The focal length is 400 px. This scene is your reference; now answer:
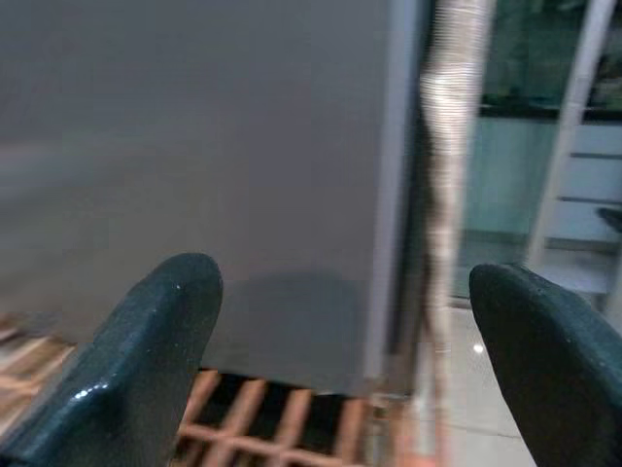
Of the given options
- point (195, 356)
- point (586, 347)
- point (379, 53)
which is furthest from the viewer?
point (379, 53)

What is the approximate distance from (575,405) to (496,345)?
0.03m

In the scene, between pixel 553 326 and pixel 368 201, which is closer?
pixel 553 326

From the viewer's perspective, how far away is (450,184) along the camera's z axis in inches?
8.84

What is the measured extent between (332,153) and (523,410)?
19.2 cm

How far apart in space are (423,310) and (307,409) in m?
0.14

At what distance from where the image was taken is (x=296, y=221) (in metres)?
0.28

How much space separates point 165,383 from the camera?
70 mm

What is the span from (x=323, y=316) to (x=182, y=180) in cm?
14.5

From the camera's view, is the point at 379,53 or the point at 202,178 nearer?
the point at 379,53

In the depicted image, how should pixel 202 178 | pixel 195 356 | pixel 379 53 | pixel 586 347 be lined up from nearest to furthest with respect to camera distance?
1. pixel 586 347
2. pixel 195 356
3. pixel 379 53
4. pixel 202 178

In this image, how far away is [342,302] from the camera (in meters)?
0.29

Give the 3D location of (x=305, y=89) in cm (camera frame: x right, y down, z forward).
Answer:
(-0.3, -8.7, 23.5)

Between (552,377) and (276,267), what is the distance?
0.773 ft

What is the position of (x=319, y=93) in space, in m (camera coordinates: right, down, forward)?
(0.005, -0.083, 0.234)

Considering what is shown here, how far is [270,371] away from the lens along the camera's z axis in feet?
1.12

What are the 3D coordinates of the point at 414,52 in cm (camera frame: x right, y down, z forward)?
(5.6, -9.9, 21.4)

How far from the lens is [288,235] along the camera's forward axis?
28.2cm

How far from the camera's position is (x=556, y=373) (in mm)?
68

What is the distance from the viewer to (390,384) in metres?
0.32

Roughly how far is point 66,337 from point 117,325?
39.6 centimetres

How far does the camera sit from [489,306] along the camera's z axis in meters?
0.09

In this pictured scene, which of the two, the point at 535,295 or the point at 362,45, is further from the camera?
the point at 362,45
